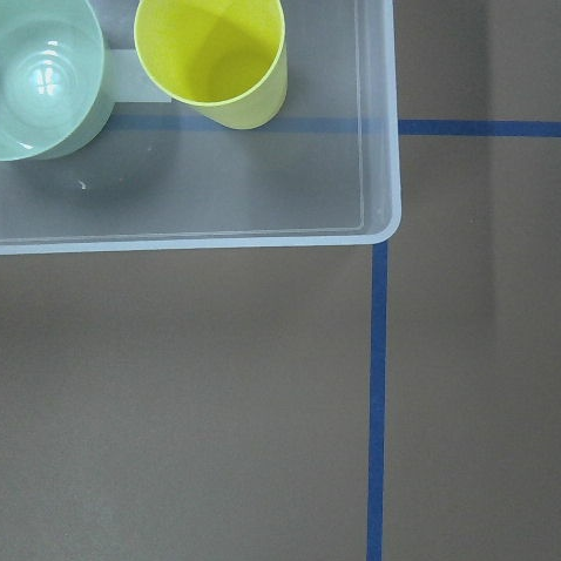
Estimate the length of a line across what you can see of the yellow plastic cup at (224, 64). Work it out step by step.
Actual size ≈ 7.4 cm
Edge pixels: (142, 64), (286, 64)
Size in pixels = 286 − 142 = 144 px
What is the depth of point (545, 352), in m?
0.356
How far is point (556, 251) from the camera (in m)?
0.355
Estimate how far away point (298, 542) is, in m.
0.359
